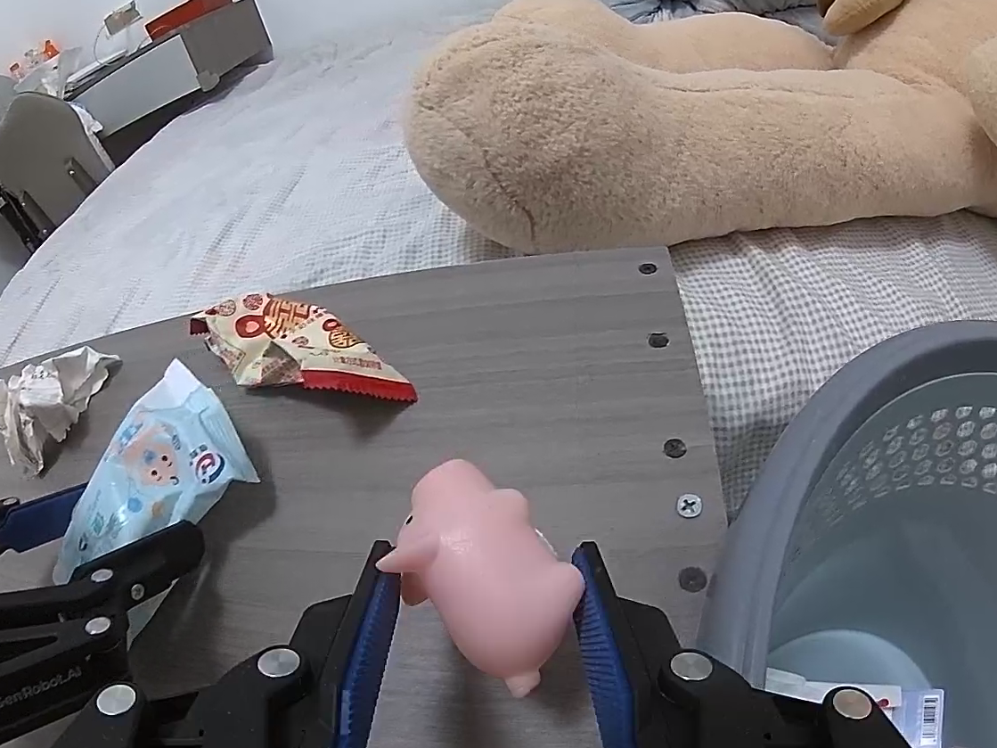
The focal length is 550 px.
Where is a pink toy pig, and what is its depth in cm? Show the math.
Pixel: (472, 549)
Endpoints: (411, 499), (561, 639)
Size in pixels = √((561 − 411)² + (639 − 499)²) = 205 px
True size ≈ 4.2 cm
Depth = focal length × true size / size in pixels = 550 × 4.2 / 205 = 11.3 cm
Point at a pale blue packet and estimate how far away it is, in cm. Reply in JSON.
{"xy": [175, 452], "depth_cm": 17.2}
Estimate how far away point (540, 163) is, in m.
0.292
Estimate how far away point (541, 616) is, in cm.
10.0
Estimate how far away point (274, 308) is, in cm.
23.7
